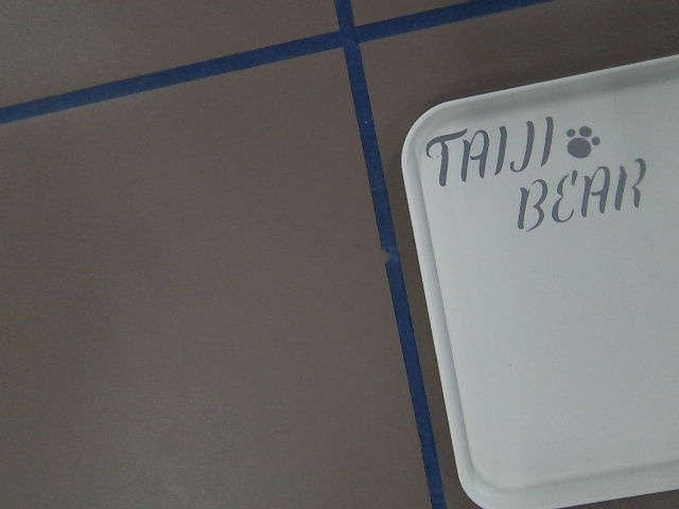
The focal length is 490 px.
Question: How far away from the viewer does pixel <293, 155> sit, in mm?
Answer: 311 mm

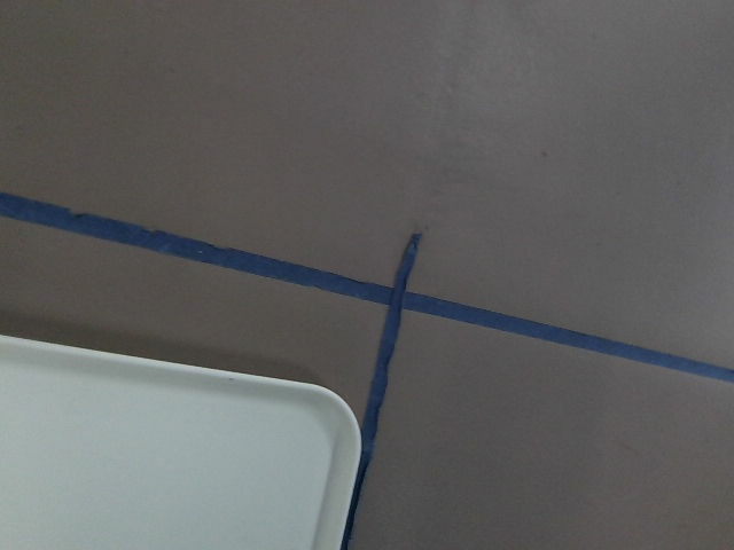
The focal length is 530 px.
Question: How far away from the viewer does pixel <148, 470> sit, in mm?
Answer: 247 mm

